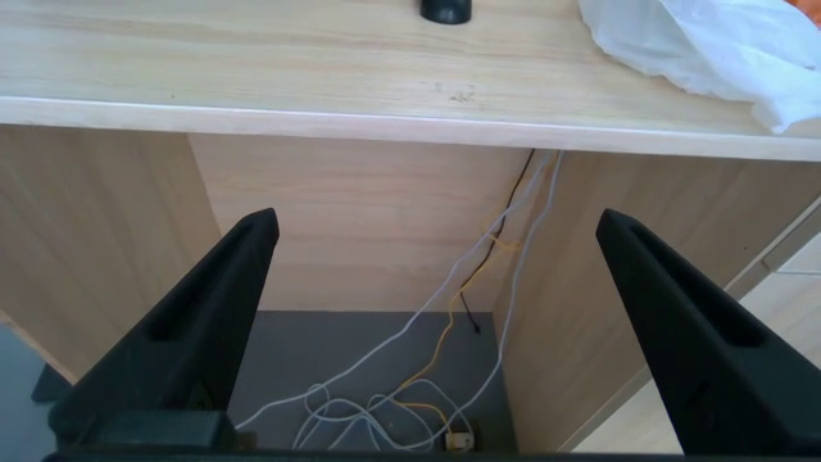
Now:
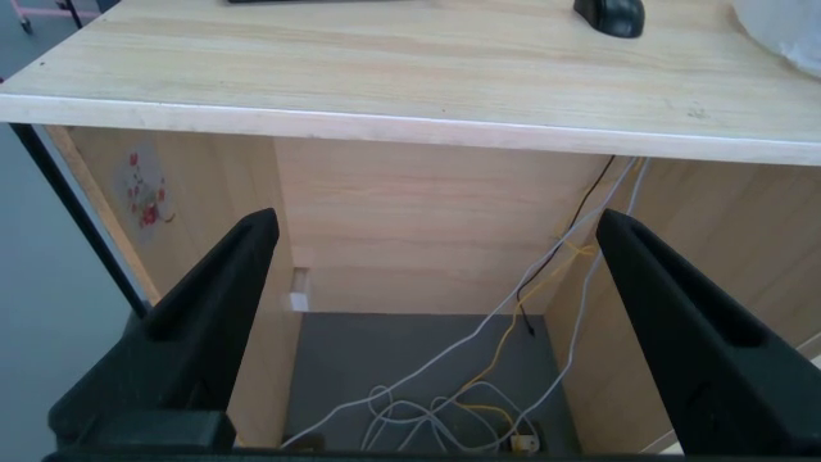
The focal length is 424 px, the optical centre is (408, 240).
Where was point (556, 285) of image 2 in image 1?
[497, 282]
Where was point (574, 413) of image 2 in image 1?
[511, 411]
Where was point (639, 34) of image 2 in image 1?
[467, 19]
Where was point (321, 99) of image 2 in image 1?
[40, 83]
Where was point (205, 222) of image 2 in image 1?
[63, 216]
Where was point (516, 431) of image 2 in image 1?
[448, 429]
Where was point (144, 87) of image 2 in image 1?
out of view
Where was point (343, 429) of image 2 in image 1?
[276, 426]
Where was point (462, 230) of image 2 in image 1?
[392, 226]
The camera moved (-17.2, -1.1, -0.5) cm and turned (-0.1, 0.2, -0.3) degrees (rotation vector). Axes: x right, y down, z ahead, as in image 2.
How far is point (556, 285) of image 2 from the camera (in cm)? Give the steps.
Same point in image 1: (497, 282)
Lens distortion: small
Corrected for the turn = (497, 282) rotated by (0.1, -0.2, 0.3) degrees = (495, 282)
Parallax in x = 495 - 556 = -61 px
Pixels from centre = 495 - 408 = 87 px
Depth = (focal length * move right - pixels from centre * move ahead) / parallax = (424 * (-17.2) - 87 * (-0.5)) / (-61) = (-7292.8 - (-43.5)) / (-61) = -7249.3 / (-61) = 118.8 cm
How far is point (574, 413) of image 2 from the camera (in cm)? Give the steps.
Same point in image 1: (511, 411)
Lens distortion: small
Corrected for the turn = (511, 411) rotated by (0.1, -0.2, 0.3) degrees = (508, 411)
Parallax in x = 508 - 574 = -66 px
Pixels from centre = 508 - 408 = 100 px
Depth = (focal length * move right - pixels from centre * move ahead) / parallax = (424 * (-17.2) - 100 * (-0.5)) / (-66) = (-7292.8 - (-50)) / (-66) = -7242.8 / (-66) = 109.7 cm
